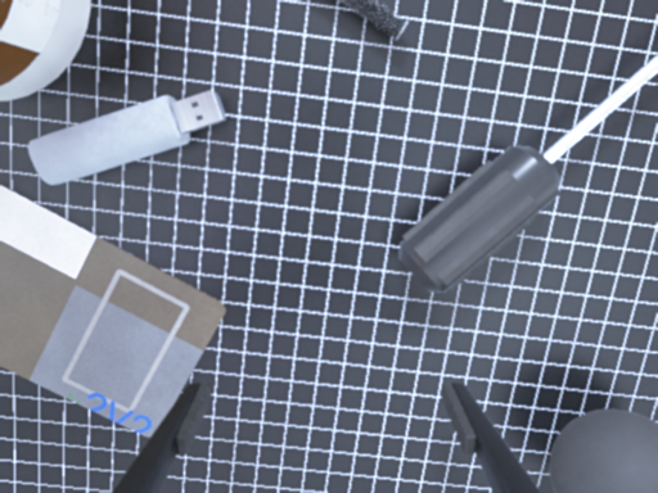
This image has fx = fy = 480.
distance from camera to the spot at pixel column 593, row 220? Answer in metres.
0.146
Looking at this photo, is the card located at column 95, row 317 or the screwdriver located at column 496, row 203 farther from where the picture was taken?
card
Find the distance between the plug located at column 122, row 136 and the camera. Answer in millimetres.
126
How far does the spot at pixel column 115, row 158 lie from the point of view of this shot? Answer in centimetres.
12.9
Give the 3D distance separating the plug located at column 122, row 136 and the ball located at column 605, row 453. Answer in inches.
6.2
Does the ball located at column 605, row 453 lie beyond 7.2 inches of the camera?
nope
